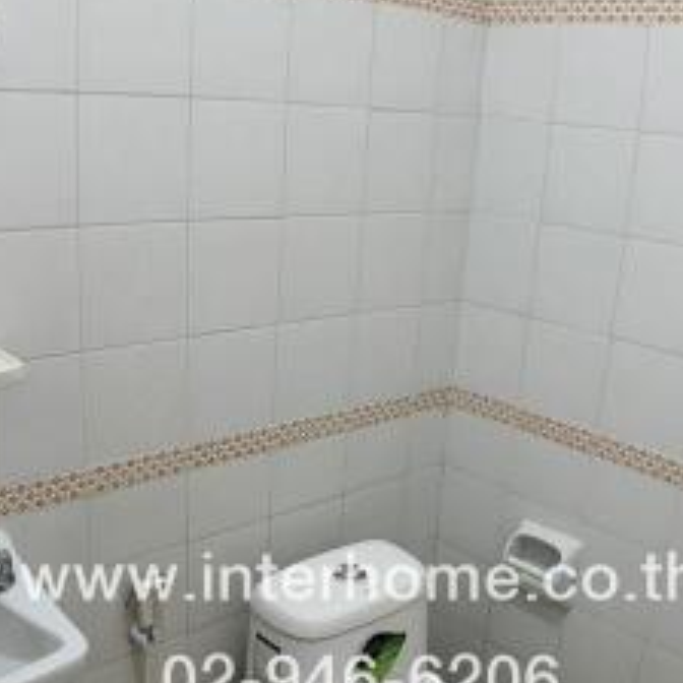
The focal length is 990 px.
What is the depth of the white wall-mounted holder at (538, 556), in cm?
208.0
